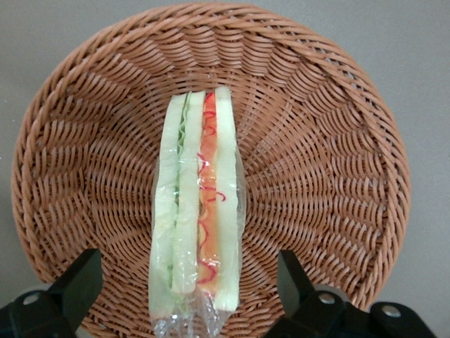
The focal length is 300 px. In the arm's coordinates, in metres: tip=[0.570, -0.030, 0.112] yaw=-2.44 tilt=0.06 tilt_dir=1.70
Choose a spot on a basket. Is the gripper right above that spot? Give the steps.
Basket: at (322, 150)
Spot straight below the gripper: (191, 254)
Offset right in the image ≈ 0.101 m
Offset up in the image ≈ 0.039 m
Image right, in the arm's axes = (cos(yaw), sin(yaw)) = (cos(-2.44), sin(-2.44)) = (-0.764, -0.645)
Image up, in the arm's axes = (-sin(yaw), cos(yaw)) = (0.645, -0.764)
Move = offset right * image right + offset up * image up = 0.101 * (-0.764, -0.645) + 0.039 * (0.645, -0.764) = (-0.052, -0.095) m
New position = tip + move = (0.570, -0.030) + (-0.052, -0.095) = (0.518, -0.125) m
Length of the move = sqrt((-0.052)^2 + (-0.095)^2) = 0.108 m
Lined up (within 0.02 m)? 0.108 >= 0.02, so no
